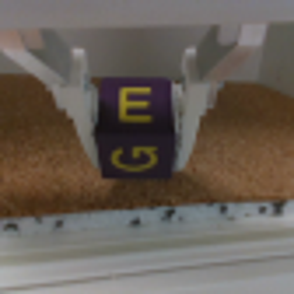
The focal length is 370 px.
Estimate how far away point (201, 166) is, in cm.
22.7
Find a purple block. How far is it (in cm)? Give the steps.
Position in the image: (134, 131)
Opposite edges: (99, 127), (173, 127)
Span in pixels = 173 − 99 = 74 px
Real span ≈ 3.3 cm
Depth = focal length × real span ÷ span in pixels = 370 × 3.3 ÷ 74 = 16.5 cm
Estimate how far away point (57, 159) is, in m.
0.221
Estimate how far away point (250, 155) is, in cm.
24.9
